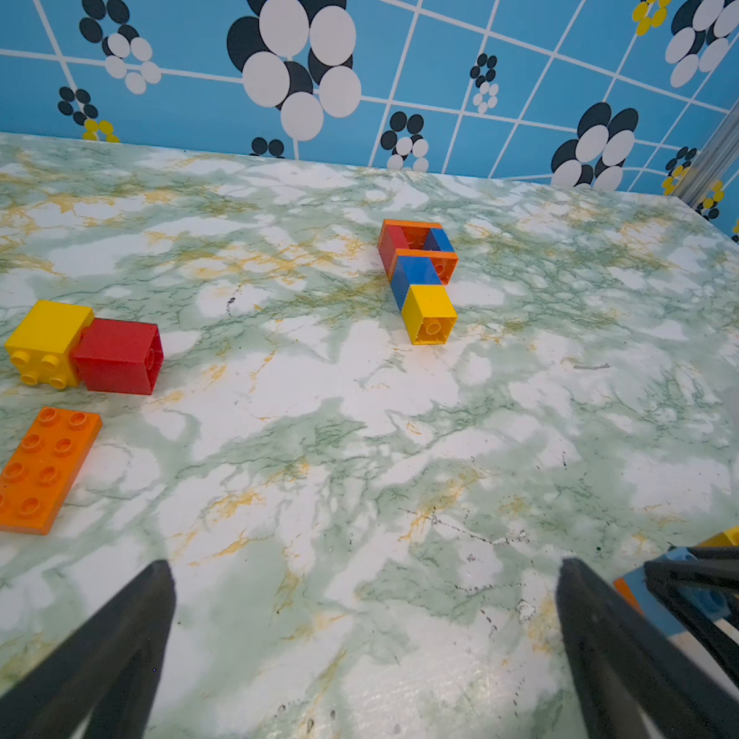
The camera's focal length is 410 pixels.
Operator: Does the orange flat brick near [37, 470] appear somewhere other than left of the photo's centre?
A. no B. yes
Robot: A.
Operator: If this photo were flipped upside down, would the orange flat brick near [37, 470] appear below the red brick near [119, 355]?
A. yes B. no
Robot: B.
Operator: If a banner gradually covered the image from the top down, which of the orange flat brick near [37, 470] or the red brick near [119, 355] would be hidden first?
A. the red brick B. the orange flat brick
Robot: A.
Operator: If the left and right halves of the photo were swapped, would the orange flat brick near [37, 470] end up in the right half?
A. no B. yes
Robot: B.
